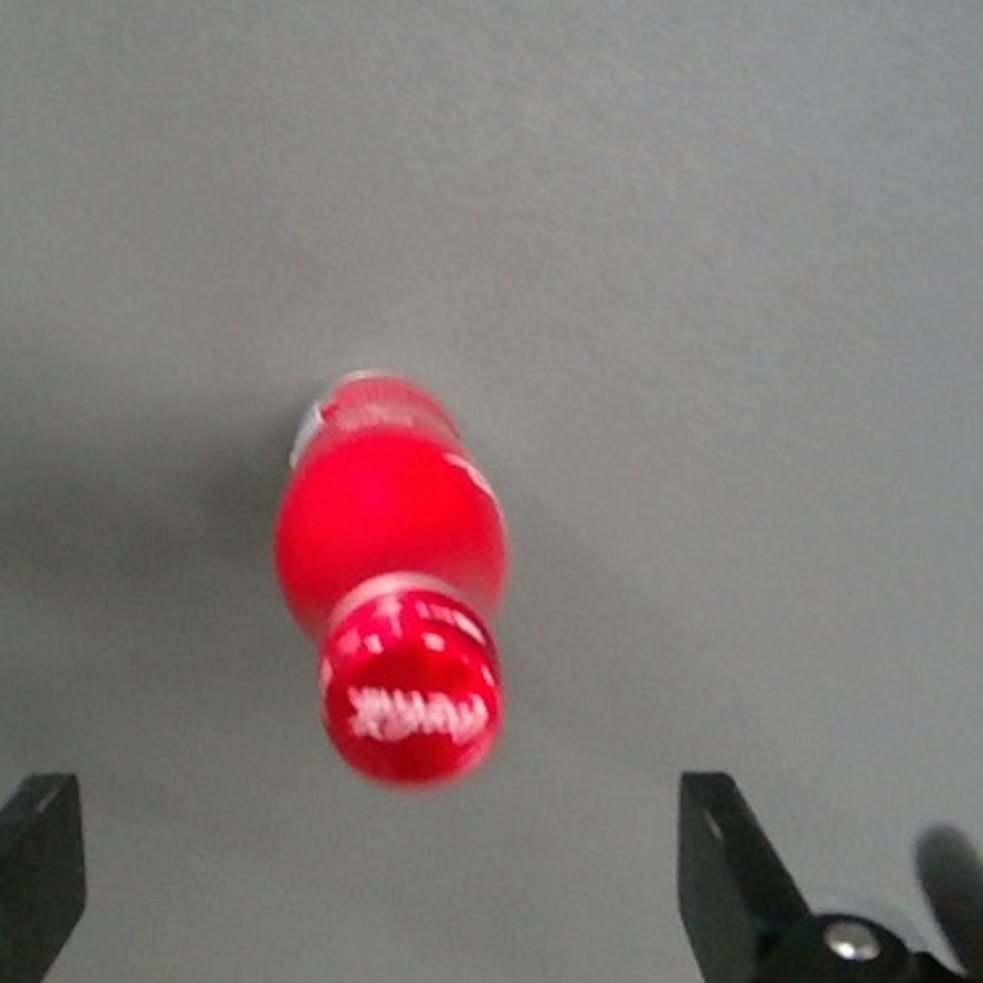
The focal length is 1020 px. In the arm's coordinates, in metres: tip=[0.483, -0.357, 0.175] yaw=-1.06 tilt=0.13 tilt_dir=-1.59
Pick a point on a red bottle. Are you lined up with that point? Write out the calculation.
Red bottle: at (387, 532)
Spot straight below the gripper: (364, 744)
Gap right in the picture ≈ 0.007 m
Gap up in the picture ≈ 0.026 m
Picture right, in the arm's axes = (cos(yaw), sin(yaw)) = (cos(-1.06), sin(-1.06)) = (0.489, -0.872)
Picture up, in the arm's axes = (-sin(yaw), cos(yaw)) = (0.872, 0.489)
Move = gap right · picture right + gap up · picture up = 0.007 · (0.489, -0.872) + 0.026 · (0.872, 0.489) = (0.026, 0.007) m
Target = tip + move = (0.483, -0.357) + (0.026, 0.007) = (0.509, -0.350) m
Length of the move = √(0.026² + 0.007²) = 0.027 m
Lined up (within 0.02 m)? 0.027 ≥ 0.02, so no
